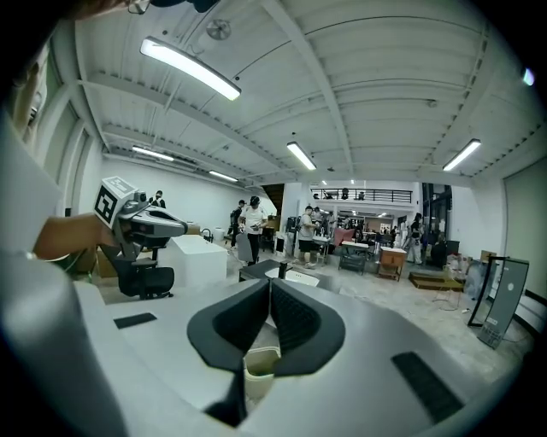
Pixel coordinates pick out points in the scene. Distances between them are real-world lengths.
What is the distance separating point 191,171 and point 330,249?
5.739 meters

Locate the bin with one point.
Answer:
(261, 364)

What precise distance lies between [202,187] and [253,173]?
2310 millimetres

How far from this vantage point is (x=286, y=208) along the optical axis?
16.256ft

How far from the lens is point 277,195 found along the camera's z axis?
17.605 ft

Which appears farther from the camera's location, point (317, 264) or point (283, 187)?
point (283, 187)

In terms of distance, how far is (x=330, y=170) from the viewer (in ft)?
9.391

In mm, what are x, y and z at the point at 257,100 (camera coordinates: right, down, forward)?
(-233, -1670, 1466)

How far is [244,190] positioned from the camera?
6165mm

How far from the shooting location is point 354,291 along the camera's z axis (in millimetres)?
2074

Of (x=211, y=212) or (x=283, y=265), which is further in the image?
(x=211, y=212)

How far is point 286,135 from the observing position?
2304mm

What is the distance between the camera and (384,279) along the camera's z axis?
2492 millimetres

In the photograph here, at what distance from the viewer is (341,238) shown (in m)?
3.685

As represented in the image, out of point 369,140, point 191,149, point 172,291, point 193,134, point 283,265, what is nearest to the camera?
point 283,265

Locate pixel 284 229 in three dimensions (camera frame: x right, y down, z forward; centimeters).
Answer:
(38.6, 46.1, 490.9)

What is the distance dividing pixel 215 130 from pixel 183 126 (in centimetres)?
84.6

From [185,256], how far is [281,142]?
2.846 metres
